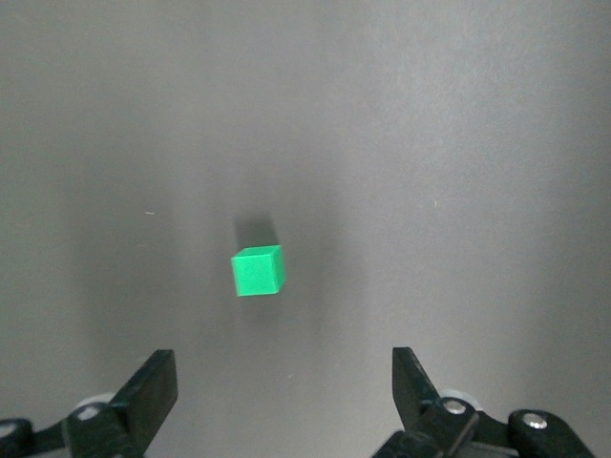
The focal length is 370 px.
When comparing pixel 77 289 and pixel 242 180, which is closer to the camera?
pixel 242 180

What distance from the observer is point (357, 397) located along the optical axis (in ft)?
1.204

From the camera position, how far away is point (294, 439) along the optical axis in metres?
0.386

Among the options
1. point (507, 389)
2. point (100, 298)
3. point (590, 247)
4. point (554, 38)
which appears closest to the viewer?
point (554, 38)

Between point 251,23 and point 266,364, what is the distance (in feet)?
1.043

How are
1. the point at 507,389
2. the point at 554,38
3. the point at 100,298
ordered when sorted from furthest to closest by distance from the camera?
1. the point at 100,298
2. the point at 507,389
3. the point at 554,38

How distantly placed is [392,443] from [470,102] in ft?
0.950

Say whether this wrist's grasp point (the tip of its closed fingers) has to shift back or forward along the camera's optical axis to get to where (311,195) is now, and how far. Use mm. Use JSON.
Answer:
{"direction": "forward", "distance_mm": 170}

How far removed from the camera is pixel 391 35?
11.77 inches

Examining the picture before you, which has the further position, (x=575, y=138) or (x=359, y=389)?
(x=359, y=389)

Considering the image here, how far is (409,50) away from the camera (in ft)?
0.982

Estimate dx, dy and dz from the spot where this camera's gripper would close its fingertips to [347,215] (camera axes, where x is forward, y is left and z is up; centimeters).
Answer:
(16.9, -4.6, 7.8)

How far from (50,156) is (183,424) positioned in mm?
311

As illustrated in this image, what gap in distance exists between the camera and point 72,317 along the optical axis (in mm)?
393

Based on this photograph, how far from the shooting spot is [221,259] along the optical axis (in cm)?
35.8

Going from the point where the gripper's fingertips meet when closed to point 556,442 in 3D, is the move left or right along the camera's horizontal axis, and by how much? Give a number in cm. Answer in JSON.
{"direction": "right", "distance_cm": 7.0}

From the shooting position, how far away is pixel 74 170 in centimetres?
36.1

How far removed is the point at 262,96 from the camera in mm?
323

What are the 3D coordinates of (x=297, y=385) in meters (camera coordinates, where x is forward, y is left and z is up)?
(0.374, 0.011, -0.155)

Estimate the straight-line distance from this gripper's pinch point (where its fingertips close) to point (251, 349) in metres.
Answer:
0.221

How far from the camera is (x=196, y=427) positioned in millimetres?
400

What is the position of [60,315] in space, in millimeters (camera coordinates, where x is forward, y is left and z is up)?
(395, 267, -89)

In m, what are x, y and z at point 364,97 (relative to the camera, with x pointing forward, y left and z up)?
(0.312, -0.047, 0.114)

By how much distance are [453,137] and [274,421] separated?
0.327m

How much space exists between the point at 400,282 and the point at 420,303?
1.07 inches

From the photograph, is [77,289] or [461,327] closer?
[461,327]

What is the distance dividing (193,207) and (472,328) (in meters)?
0.283
